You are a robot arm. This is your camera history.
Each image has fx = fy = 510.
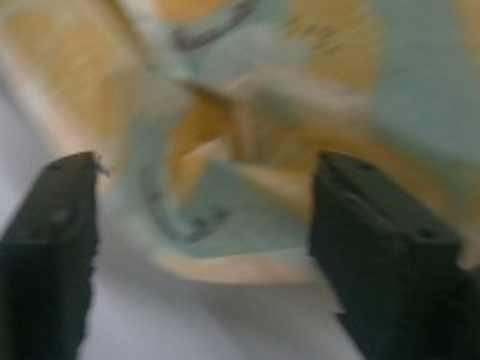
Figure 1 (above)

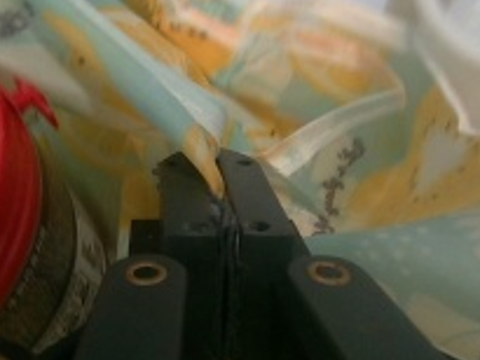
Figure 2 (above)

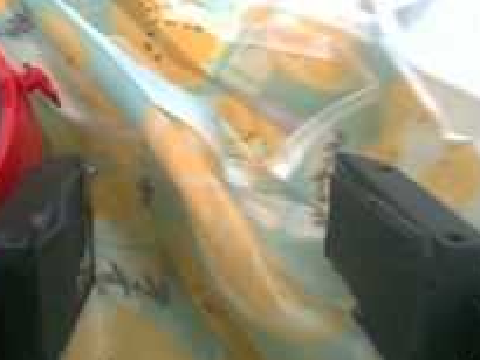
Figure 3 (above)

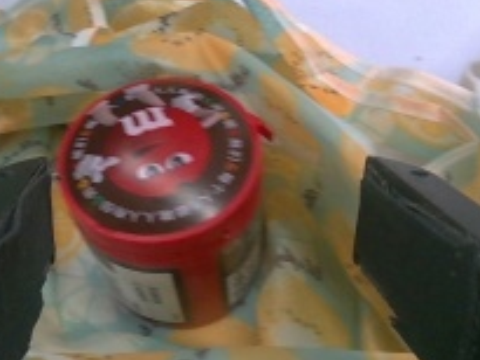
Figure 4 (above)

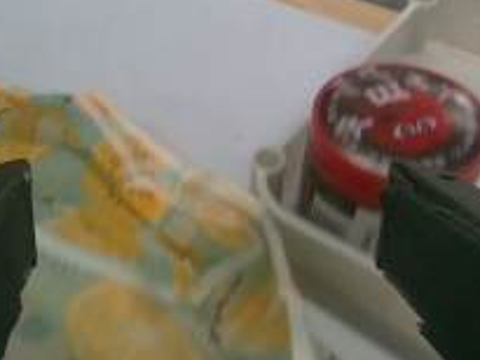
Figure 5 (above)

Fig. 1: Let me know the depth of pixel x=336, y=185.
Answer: Estimated at 9.1cm.
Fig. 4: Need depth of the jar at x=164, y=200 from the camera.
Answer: Depth: 14.4cm.
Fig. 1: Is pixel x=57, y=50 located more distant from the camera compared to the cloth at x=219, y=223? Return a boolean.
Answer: True
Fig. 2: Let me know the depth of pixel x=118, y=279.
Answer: Close to 6.7cm.
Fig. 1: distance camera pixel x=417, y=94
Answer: It's roughly 10.2cm from the lens.
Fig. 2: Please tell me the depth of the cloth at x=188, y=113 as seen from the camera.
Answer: Roughly 9.6cm.
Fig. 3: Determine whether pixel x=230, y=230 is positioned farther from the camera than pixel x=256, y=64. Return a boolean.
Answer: False
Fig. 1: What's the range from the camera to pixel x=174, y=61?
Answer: I'd estimate 11.5cm.
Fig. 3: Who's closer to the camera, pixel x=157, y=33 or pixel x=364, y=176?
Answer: Looks like pixel x=364, y=176.
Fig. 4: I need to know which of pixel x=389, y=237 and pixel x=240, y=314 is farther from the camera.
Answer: Pixel x=240, y=314, I'd say.
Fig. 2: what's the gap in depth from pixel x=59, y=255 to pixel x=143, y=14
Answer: Approximately 5.2cm.
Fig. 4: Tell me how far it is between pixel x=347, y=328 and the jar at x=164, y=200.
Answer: I get 8.1cm.
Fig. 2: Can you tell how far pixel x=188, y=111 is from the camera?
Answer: Somewhere near 9.6cm.
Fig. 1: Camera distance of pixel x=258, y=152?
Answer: 11.2cm or so.
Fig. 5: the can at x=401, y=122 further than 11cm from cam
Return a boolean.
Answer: True
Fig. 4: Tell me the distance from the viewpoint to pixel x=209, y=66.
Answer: Pixel x=209, y=66 sits about 18.6cm away.
